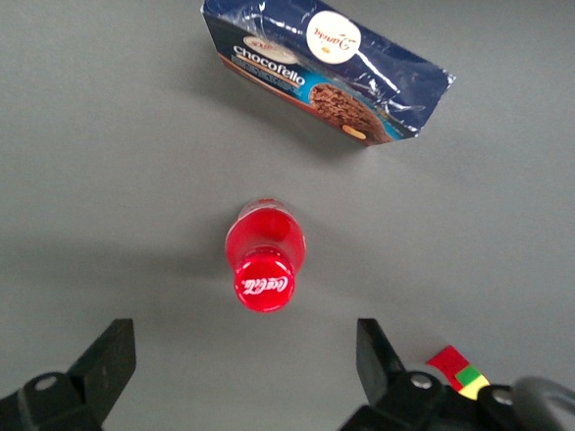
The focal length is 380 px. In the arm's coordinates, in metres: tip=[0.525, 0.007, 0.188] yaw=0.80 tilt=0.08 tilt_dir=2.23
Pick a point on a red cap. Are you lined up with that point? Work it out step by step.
Red cap: pixel (264, 278)
Where the gripper would land: (243, 312)
Gap right in the picture ≈ 0.009 m
Gap up in the picture ≈ 0.016 m
Picture right, in the arm's axes = (cos(yaw), sin(yaw)) = (cos(0.80), sin(0.80)) = (0.697, 0.717)
Picture up, in the arm's axes = (-sin(yaw), cos(yaw)) = (-0.717, 0.697)
Move = gap right * picture right + gap up * picture up = 0.009 * (0.697, 0.717) + 0.016 * (-0.717, 0.697) = (-0.005, 0.018) m
New position = tip + move = (0.525, 0.007) + (-0.005, 0.018) = (0.520, 0.025) m
Length of the move = sqrt((-0.005)^2 + 0.018^2) = 0.019 m
Lined up (within 0.02 m)? 0.019 < 0.02, so yes
